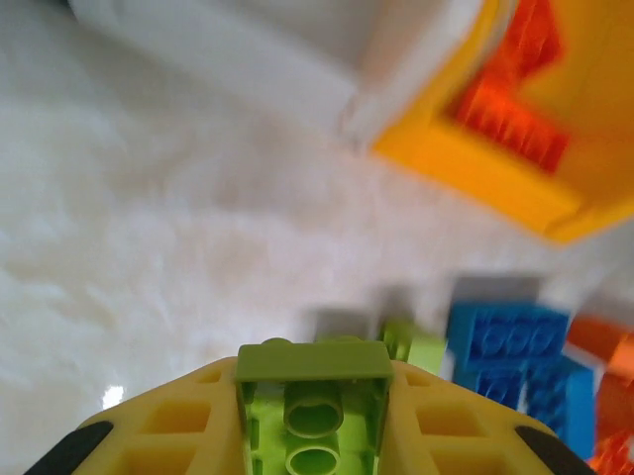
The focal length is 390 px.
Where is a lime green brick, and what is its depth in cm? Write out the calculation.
Pixel: (410, 345)
Endpoints: (380, 332), (442, 355)
Size in pixels = √((442 - 380)² + (355 - 332)²) = 66 px
Real size ≈ 3.4 cm
Distance = focal length · real size / size in pixels = 390 · 3.4 / 66 = 20.1 cm
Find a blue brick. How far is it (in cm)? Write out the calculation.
Pixel: (489, 335)
Endpoints: (448, 336), (565, 336)
Size in pixels = 565 - 448 = 117 px
Real size ≈ 6.8 cm
Distance = focal length · real size / size in pixels = 390 · 6.8 / 117 = 22.7 cm
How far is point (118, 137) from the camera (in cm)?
17.4
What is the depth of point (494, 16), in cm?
11.7
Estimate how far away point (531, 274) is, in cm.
23.7
